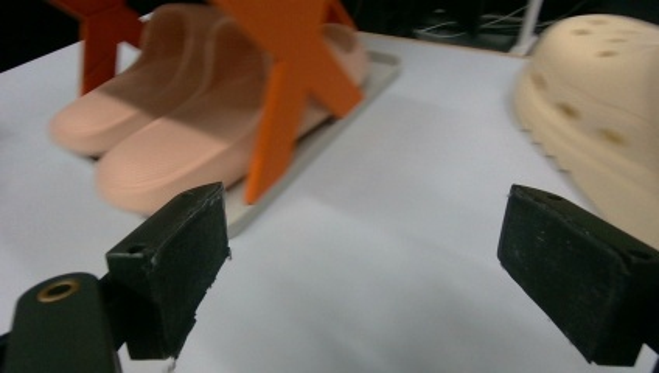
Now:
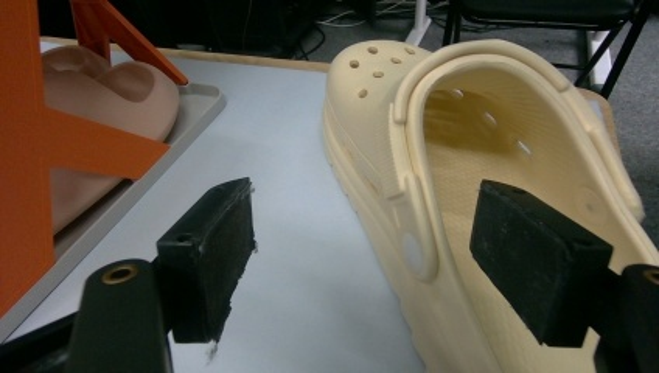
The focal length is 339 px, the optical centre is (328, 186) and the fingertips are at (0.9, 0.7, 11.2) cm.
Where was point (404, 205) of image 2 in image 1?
out of view
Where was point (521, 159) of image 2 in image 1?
out of view
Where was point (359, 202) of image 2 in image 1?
[580, 160]
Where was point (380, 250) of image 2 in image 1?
[610, 204]
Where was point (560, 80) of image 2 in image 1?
out of view
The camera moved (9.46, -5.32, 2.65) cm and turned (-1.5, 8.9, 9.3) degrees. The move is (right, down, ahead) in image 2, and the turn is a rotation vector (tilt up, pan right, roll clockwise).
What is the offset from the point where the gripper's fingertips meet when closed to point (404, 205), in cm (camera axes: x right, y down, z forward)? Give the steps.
Same point in image 1: out of view, so can't triangulate
Estimated depth: about 13.1 cm
Right of the camera = (x - centre x) * depth / focal length = (404 - 328) * 13.1 / 339 = 2.9 cm
Down from the camera = (y - centre y) * depth / focal length = (205 - 186) * 13.1 / 339 = 0.7 cm
From the fingertips = (right, down, depth) - fingertips = (2.9, 0.7, 13.1) - (0.9, 0.7, 11.2) = (2.0, 0.0, 1.9) cm
Would closing now pinch that exact spot? no
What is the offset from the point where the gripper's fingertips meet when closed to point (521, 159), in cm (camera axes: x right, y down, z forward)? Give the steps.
Same point in image 1: out of view, so can't triangulate
Estimated depth: about 18.4 cm
Right of the camera = (x - centre x) * depth / focal length = (521 - 328) * 18.4 / 339 = 10.5 cm
Down from the camera = (y - centre y) * depth / focal length = (159 - 186) * 18.4 / 339 = -1.5 cm
From the fingertips = (right, down, depth) - fingertips = (10.5, -1.5, 18.4) - (0.9, 0.7, 11.2) = (9.6, -2.2, 7.2) cm
Would closing now pinch that exact spot? no
